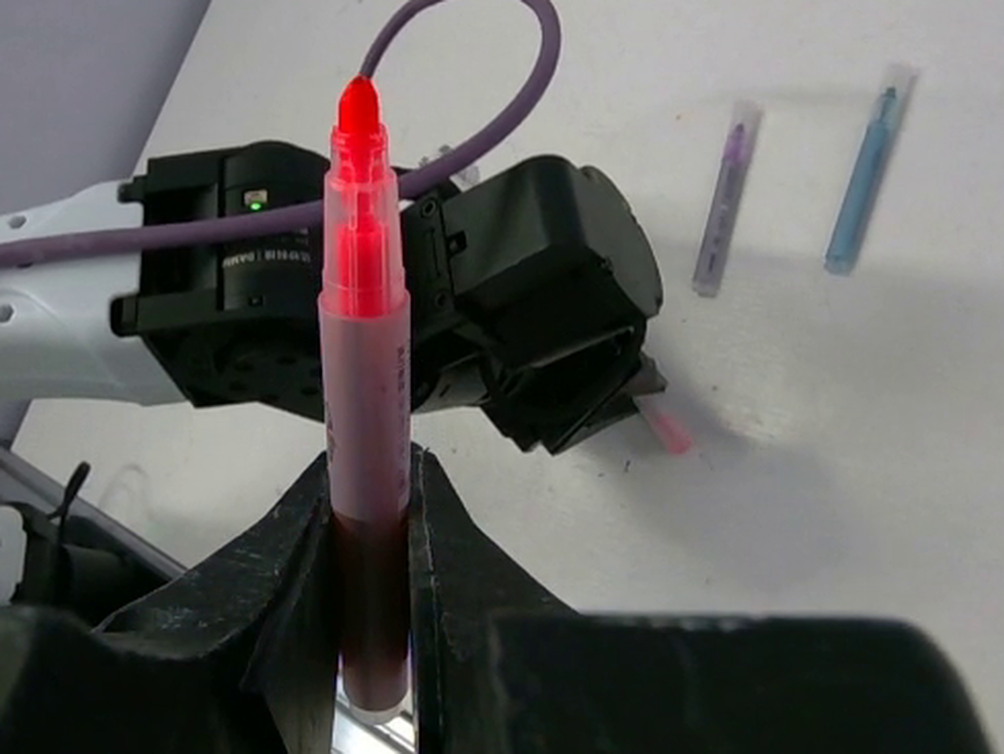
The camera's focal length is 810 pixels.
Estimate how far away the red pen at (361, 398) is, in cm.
9.9
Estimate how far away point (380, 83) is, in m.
0.679
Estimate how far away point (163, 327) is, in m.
0.230
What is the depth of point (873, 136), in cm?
42.5
